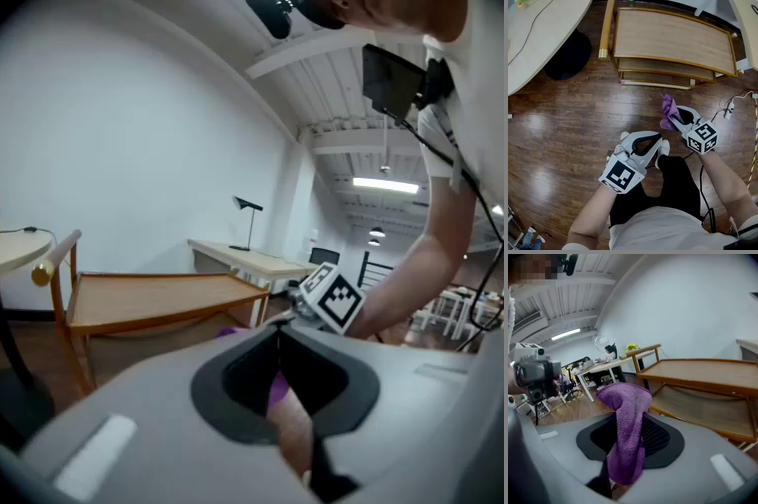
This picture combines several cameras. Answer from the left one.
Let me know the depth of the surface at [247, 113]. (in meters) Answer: ~1.305 meters.
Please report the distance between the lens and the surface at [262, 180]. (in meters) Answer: ~1.715 meters.
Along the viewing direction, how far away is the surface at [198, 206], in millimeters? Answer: ~1258 millimeters.
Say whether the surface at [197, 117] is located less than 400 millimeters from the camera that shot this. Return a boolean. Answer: False
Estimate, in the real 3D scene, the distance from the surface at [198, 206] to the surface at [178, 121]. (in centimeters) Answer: ~70.8 centimeters.
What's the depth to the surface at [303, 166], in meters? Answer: ~1.885 meters.
